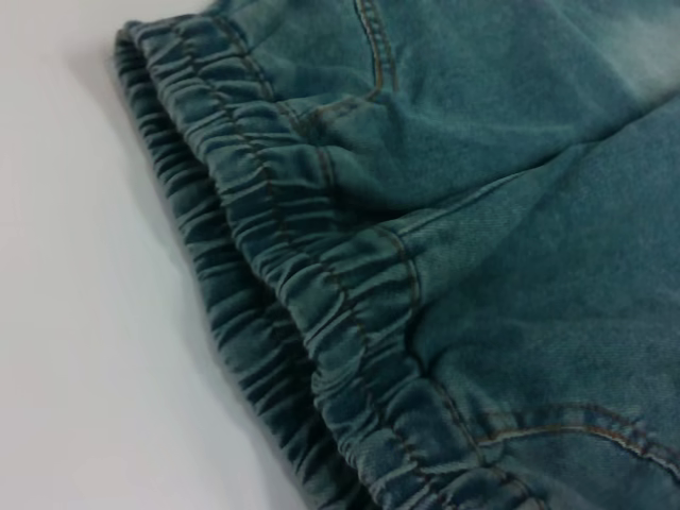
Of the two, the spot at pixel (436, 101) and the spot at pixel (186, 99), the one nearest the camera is the spot at pixel (186, 99).
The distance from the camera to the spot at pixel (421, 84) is 261 mm.
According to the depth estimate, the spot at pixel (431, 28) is 279 mm from the camera.
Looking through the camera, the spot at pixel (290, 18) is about 251 mm away.
